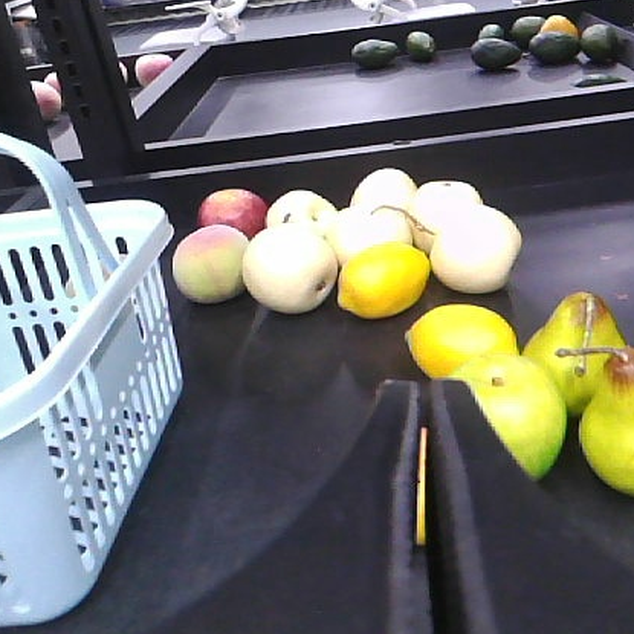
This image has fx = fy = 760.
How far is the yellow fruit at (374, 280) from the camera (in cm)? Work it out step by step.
Actual size ≈ 8.0 cm
Endpoints: (338, 280), (426, 280)
Size in pixels = 426 − 338 = 88 px
Depth = focal length × actual size ÷ size in pixels = 760 × 8.0 ÷ 88 = 69.1 cm
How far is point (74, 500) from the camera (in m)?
0.415
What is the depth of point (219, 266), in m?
0.720
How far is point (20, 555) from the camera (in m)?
0.393
